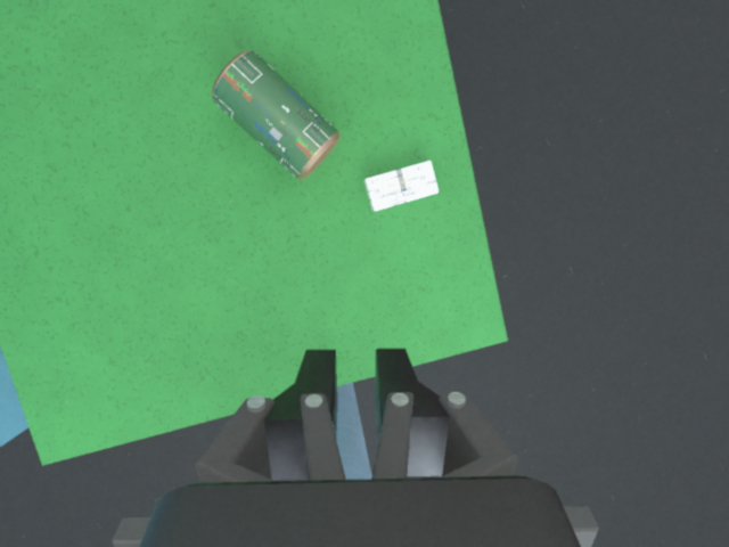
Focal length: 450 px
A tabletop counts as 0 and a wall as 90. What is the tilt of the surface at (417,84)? About 0°.
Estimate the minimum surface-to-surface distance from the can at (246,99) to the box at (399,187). About 4.8 cm.
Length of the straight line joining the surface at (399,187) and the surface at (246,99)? About 18.0 cm.
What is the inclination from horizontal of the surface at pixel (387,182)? About 0°.
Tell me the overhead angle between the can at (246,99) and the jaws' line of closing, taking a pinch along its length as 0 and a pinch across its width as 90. About 43°.
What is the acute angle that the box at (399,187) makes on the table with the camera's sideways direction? About 16°.
